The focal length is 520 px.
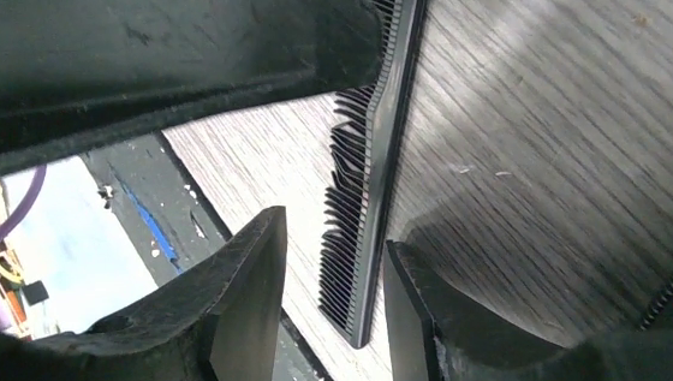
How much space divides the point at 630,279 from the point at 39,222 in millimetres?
531

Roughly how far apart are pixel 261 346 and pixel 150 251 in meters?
0.20

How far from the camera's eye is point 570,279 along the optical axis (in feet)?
0.37

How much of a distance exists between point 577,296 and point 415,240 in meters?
0.04

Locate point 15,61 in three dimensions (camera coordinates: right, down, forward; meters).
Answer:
(-0.046, -0.018, 0.073)

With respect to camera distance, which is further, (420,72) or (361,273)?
(361,273)

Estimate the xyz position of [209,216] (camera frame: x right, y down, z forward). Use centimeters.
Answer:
(-5.8, 1.2, 23.8)

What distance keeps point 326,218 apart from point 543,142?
82mm

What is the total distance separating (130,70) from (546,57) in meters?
0.08

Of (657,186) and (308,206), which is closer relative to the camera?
(657,186)

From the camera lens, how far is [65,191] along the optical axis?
394 millimetres

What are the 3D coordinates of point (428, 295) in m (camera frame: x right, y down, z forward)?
(0.017, 0.020, 0.097)

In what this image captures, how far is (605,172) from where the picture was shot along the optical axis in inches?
3.93

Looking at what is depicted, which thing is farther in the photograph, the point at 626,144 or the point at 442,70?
the point at 442,70

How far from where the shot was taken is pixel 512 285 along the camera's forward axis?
0.412 feet

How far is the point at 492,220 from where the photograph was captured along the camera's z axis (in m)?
0.12

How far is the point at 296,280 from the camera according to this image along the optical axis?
0.658ft

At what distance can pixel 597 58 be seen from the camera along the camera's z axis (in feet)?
0.31

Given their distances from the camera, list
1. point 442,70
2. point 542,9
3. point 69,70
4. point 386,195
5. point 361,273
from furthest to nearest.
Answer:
point 361,273 → point 386,195 → point 442,70 → point 542,9 → point 69,70

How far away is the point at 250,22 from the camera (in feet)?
0.26

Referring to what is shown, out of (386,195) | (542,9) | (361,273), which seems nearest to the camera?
(542,9)

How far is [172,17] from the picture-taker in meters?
0.07

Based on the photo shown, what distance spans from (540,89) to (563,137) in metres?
0.01
